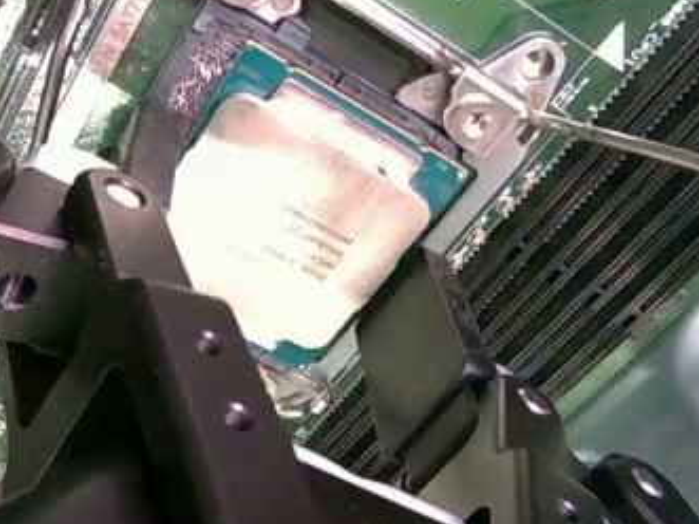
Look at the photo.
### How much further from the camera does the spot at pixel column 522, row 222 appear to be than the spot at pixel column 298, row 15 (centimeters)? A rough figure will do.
3

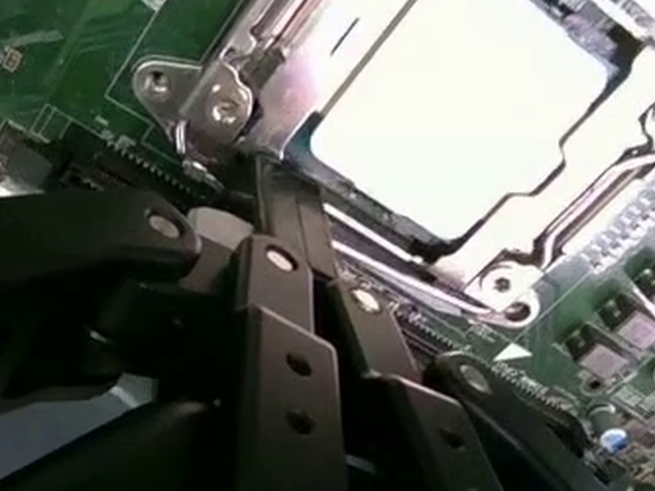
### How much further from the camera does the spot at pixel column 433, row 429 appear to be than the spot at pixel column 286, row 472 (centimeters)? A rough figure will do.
2

